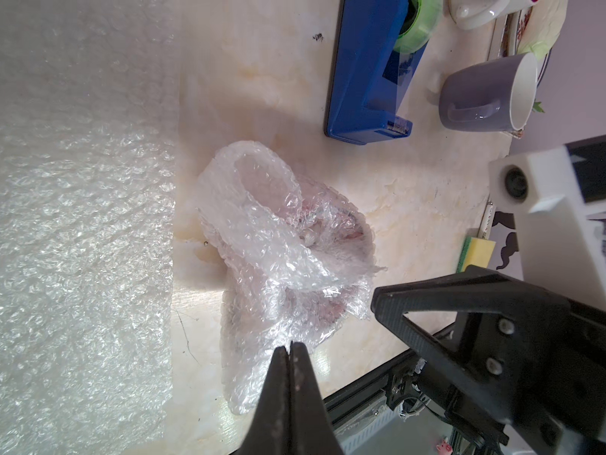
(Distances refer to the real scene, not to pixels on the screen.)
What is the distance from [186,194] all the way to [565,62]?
0.830 metres

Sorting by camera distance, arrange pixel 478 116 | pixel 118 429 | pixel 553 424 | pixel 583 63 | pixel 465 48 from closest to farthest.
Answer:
pixel 553 424 → pixel 118 429 → pixel 478 116 → pixel 465 48 → pixel 583 63

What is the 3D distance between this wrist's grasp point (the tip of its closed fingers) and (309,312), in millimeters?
86

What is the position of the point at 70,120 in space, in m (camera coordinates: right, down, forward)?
(-0.138, -0.059, 0.139)

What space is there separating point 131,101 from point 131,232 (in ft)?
0.269

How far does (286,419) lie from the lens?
0.065 meters

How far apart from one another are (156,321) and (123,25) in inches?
7.62

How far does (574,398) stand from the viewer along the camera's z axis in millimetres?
131

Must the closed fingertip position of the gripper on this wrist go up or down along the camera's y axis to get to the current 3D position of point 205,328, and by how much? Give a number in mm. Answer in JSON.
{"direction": "down", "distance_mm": 37}

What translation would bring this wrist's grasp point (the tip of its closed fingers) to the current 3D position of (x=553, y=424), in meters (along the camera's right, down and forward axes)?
(0.121, 0.037, 0.031)

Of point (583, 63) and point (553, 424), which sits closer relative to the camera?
point (553, 424)

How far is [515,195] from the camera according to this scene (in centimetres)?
16.3

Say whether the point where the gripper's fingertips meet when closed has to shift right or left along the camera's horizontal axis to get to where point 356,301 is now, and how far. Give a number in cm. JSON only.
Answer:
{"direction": "right", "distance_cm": 4.8}

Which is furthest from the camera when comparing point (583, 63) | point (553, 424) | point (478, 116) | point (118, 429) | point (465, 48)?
point (583, 63)

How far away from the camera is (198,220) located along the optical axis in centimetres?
20.0

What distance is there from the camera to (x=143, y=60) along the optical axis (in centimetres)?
15.5

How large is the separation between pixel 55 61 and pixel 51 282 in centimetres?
12.3

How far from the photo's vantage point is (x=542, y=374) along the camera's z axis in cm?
13.8

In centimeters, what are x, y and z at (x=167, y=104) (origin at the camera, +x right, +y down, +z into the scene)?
(-9.5, -8.0, 16.8)

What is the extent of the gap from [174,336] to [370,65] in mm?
273

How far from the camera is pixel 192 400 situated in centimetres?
23.4

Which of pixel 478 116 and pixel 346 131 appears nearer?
pixel 346 131

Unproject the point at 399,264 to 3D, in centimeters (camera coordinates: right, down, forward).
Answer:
(14.6, 5.3, 40.4)

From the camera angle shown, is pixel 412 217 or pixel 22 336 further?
pixel 412 217

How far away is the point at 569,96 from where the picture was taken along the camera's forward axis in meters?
0.582

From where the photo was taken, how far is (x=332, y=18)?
238 mm

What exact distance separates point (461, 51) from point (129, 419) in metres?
0.573
